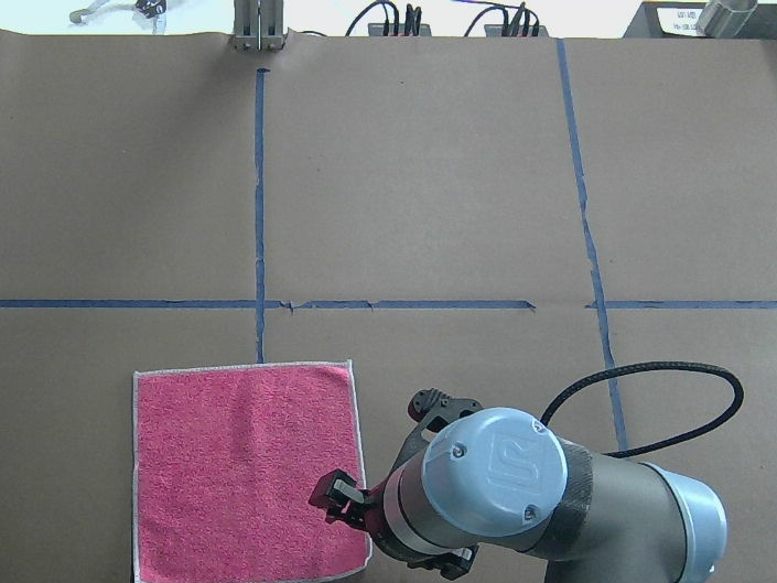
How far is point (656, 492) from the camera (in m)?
0.485
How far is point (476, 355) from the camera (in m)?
0.879
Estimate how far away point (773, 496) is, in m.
0.822
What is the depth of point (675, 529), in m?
0.480
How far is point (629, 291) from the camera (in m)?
0.903
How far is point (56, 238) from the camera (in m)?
0.928
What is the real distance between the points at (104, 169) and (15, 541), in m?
0.469
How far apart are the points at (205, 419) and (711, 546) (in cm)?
50.9
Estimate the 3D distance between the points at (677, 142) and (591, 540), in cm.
72.2
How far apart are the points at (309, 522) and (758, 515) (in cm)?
47.7
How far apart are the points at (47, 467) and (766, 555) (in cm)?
75.9
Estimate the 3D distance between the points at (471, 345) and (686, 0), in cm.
69.6
